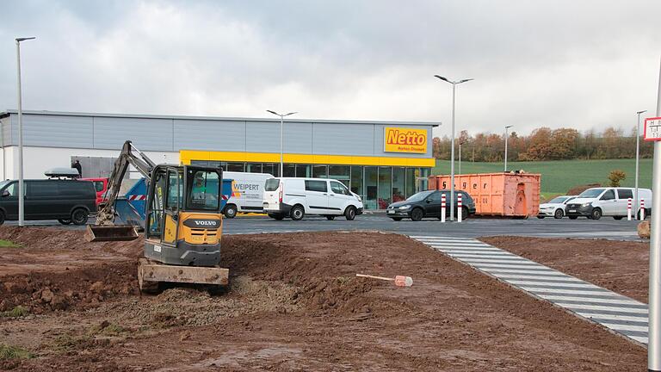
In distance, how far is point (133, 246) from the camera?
19781mm

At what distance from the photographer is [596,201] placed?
126 feet

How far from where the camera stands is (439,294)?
1173cm

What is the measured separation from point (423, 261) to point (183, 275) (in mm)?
5601

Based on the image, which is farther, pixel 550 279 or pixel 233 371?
pixel 550 279

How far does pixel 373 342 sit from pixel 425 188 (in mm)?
44987

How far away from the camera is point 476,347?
8.21m

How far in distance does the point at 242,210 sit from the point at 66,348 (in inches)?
1075

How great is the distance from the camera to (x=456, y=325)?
960cm

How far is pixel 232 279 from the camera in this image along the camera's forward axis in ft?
50.4

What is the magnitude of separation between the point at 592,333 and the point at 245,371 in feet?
17.2

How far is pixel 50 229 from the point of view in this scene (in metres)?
24.1

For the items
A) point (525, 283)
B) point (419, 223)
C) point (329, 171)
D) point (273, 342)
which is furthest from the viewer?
point (329, 171)

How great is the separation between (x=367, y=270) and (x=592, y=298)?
4.34m

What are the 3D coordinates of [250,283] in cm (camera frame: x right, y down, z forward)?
(-170, 209, 1471)

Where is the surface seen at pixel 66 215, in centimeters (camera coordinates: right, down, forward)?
(-1060, 119, 2766)

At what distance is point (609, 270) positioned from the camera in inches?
585

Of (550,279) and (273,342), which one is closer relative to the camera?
(273,342)

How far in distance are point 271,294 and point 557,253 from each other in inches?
303

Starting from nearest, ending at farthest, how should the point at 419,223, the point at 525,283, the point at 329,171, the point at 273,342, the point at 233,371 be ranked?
the point at 233,371 → the point at 273,342 → the point at 525,283 → the point at 419,223 → the point at 329,171

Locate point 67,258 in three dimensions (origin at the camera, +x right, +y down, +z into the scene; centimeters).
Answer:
(-698, 193, 1827)

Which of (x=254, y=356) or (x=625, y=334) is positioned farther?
(x=625, y=334)

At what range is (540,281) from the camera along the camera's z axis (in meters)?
13.8
